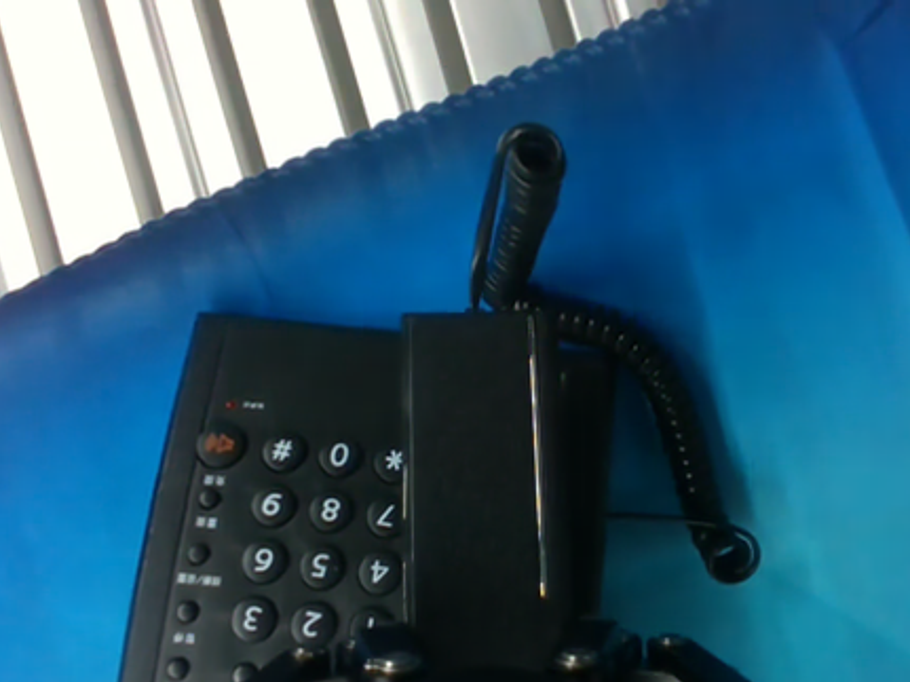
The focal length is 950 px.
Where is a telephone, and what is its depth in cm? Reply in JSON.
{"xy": [378, 499], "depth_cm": 30.1}
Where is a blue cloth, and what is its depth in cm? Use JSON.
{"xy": [866, 210], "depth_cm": 33.0}
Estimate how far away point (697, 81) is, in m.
0.33
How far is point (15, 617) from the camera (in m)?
0.34
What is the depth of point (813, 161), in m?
0.33
